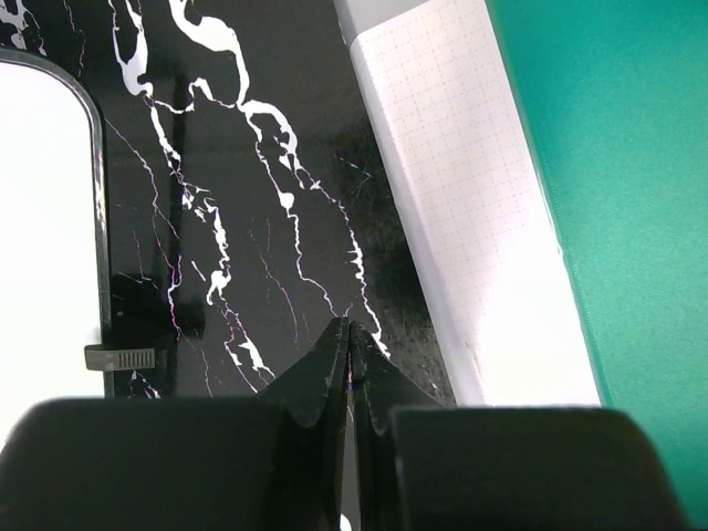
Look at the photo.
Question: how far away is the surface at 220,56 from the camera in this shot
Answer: Estimated at 0.170 m.

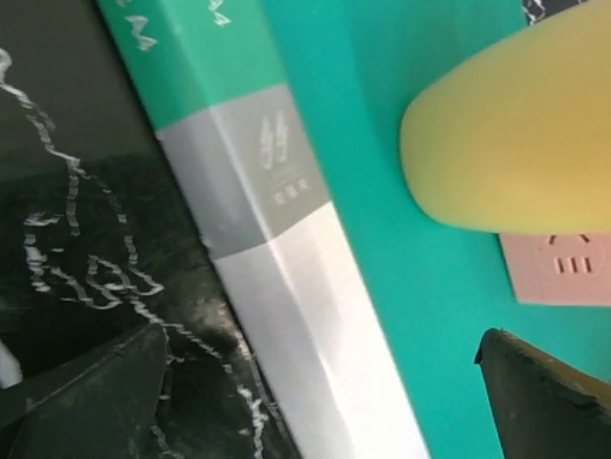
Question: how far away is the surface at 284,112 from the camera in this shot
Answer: Estimated at 0.181 m.

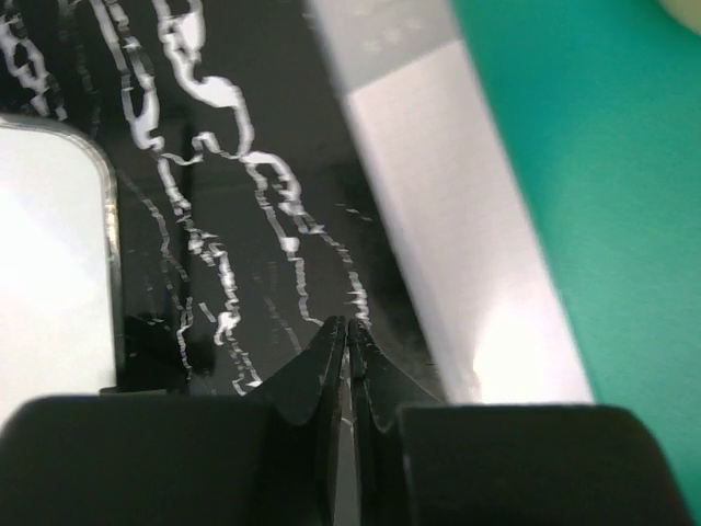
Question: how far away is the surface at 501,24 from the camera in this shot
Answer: Estimated at 0.124 m.

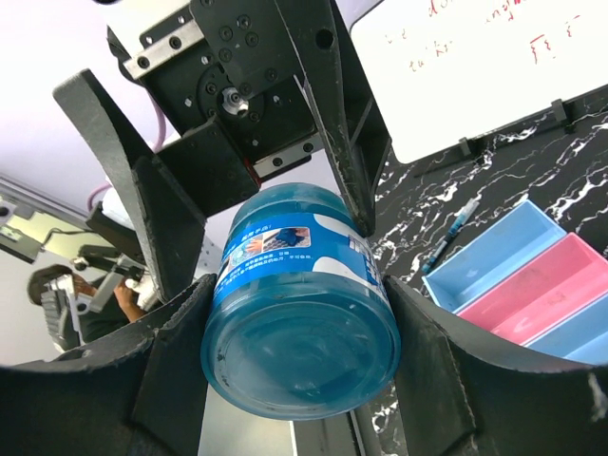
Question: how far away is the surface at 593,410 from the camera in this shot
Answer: Estimated at 0.043 m.

